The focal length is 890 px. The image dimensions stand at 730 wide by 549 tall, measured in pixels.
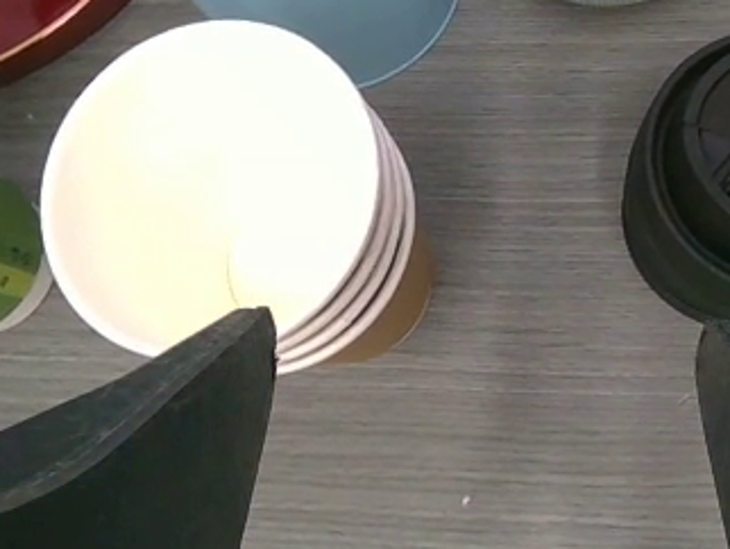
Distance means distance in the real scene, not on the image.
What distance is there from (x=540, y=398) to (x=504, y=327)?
0.097 ft

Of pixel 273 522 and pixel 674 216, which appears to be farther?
pixel 273 522

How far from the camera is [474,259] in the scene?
34.0cm

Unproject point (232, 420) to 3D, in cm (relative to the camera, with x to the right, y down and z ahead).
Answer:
(-1.9, 2.1, 13.2)

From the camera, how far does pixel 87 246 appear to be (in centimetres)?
23.4

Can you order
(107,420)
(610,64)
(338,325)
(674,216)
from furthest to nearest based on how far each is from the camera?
(610,64) > (674,216) > (338,325) > (107,420)

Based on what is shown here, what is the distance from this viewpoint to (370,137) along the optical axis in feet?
0.71

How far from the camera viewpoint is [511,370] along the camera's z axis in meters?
0.33

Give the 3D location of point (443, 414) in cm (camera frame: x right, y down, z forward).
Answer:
(3.0, 5.2, 33.2)

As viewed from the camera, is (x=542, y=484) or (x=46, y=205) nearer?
(x=46, y=205)

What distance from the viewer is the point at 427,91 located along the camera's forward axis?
0.36 m

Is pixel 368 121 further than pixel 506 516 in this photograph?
No

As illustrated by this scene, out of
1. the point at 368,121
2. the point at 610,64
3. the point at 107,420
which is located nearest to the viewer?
the point at 107,420

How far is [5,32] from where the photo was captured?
1.361ft

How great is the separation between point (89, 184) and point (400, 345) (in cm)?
14.2

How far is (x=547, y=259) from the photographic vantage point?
332mm

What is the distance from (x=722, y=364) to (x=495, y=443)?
201 millimetres

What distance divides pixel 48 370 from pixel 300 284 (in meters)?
0.19

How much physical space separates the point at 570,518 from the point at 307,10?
0.20 meters

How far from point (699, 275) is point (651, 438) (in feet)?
0.23

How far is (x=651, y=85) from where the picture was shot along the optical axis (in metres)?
0.33

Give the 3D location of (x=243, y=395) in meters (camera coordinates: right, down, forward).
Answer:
(-0.018, 0.018, 0.139)

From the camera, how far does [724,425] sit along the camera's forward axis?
128 millimetres
